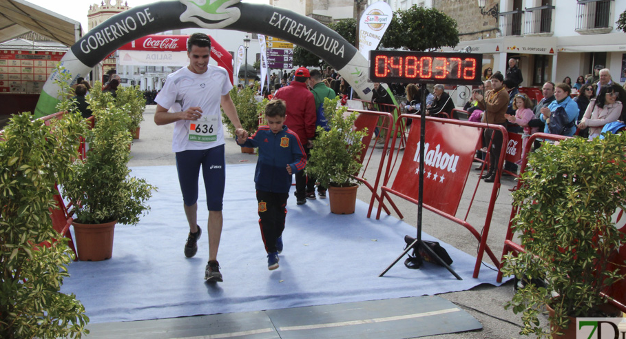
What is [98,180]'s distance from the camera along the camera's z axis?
4.72 m

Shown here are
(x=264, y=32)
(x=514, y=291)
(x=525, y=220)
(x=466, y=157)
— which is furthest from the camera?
(x=264, y=32)

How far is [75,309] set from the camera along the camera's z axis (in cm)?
266

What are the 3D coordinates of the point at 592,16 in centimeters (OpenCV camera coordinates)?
(1081, -590, 2179)

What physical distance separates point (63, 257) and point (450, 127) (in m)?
3.95

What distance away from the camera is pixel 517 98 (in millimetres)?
9522

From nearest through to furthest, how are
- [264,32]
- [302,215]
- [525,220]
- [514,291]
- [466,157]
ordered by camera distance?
[525,220] → [514,291] → [466,157] → [302,215] → [264,32]

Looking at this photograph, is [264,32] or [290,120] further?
[264,32]

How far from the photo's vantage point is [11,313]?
8.05 ft

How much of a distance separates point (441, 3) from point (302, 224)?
95.5ft

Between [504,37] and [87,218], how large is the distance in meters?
21.4

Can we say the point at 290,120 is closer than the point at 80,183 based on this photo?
No

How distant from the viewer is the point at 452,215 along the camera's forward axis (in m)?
5.05

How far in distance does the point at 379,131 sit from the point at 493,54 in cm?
2029

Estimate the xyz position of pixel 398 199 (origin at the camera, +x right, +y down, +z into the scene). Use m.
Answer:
(1.20, 0.42, 7.91)

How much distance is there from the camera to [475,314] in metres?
3.93

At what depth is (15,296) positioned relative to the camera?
246 cm

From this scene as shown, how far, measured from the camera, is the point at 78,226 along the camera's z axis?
4734mm

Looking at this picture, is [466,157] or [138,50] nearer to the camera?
[466,157]

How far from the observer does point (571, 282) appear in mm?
3103

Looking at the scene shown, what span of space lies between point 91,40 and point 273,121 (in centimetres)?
1005

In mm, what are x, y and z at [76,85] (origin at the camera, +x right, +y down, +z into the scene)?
(-5364, -1909, 12470)

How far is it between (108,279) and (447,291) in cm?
267
